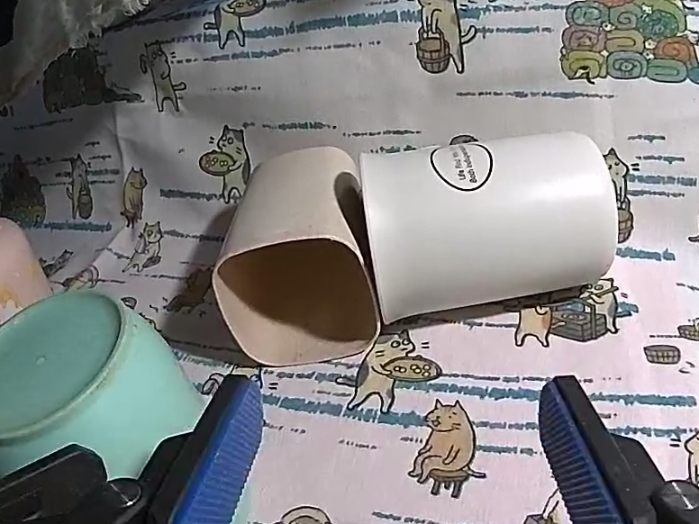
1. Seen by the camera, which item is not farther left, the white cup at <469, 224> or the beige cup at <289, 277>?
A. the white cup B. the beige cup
A
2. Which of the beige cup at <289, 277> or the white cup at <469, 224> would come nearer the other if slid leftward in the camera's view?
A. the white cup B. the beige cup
A
